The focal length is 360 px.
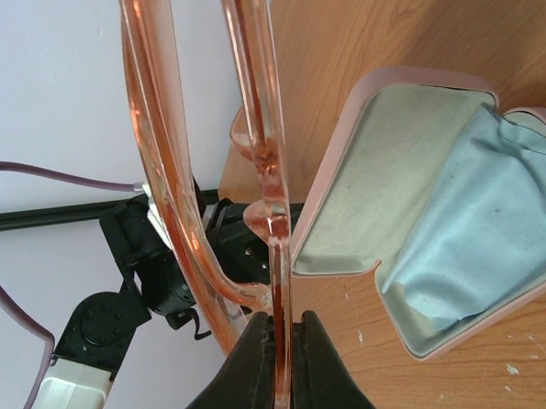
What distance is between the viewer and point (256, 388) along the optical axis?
57mm

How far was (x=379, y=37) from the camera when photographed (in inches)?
10.01

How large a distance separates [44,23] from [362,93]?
0.418m

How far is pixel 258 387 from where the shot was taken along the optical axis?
5.8cm

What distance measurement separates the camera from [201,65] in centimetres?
51.6

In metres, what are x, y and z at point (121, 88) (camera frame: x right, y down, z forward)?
(-0.216, -0.166, 0.514)

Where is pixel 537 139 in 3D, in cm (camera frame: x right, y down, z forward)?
(11.4, -2.8, 15.1)

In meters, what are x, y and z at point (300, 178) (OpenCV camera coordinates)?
(0.031, -0.029, 0.406)

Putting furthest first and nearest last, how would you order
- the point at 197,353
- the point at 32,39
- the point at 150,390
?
the point at 197,353, the point at 150,390, the point at 32,39

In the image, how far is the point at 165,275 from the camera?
35.9 centimetres

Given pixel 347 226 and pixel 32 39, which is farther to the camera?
pixel 32 39

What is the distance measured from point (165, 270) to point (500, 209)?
0.296 meters

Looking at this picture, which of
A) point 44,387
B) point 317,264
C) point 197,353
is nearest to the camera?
point 317,264

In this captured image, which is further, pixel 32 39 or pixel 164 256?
pixel 32 39

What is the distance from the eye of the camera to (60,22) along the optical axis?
15.94 inches

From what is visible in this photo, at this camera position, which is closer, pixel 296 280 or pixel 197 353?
pixel 296 280

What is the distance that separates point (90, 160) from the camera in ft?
2.108

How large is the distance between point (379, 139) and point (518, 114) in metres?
0.060

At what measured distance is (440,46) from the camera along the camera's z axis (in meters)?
0.206

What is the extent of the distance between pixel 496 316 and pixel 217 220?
22.7 centimetres

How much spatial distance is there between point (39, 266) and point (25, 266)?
2.6 cm

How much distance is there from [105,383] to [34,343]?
471mm

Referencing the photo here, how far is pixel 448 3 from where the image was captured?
0.197 m
